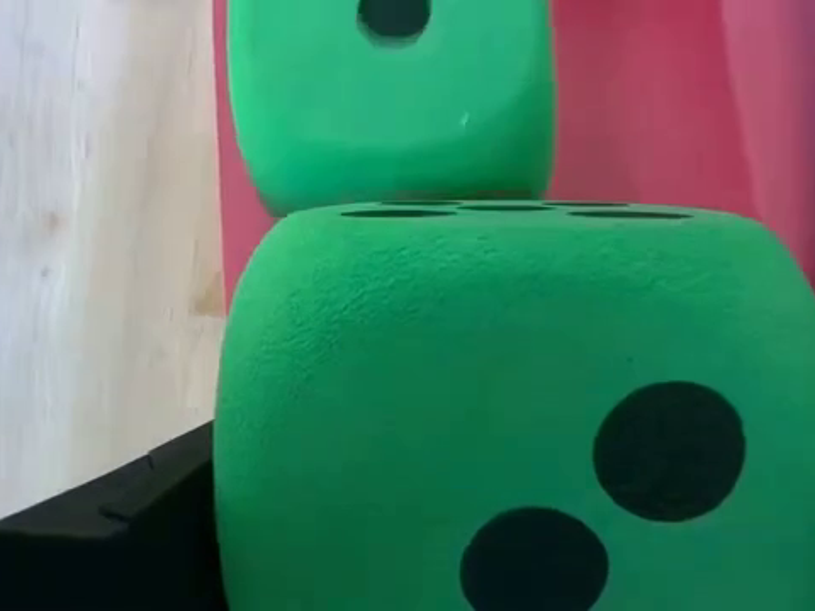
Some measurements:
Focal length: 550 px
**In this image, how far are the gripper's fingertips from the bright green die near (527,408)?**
approximately 5.0 centimetres

